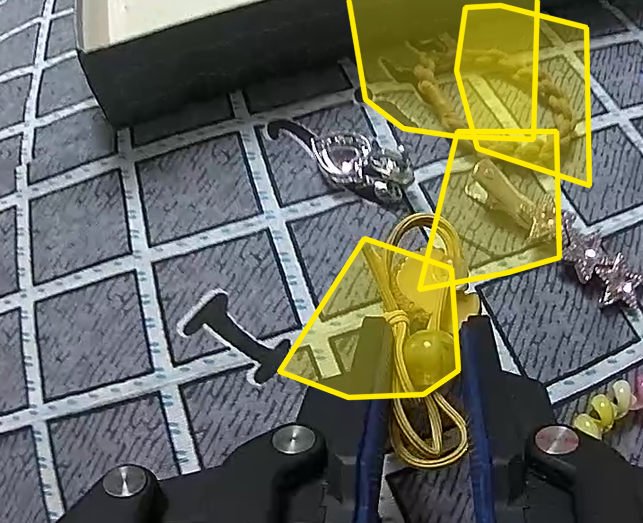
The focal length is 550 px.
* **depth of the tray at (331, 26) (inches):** 7.2
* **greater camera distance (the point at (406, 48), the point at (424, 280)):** point at (406, 48)
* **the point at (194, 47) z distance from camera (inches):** 6.8
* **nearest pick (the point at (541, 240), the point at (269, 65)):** point at (541, 240)
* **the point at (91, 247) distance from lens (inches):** 6.6
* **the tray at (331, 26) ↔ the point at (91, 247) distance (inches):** 4.4
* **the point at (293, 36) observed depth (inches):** 7.1
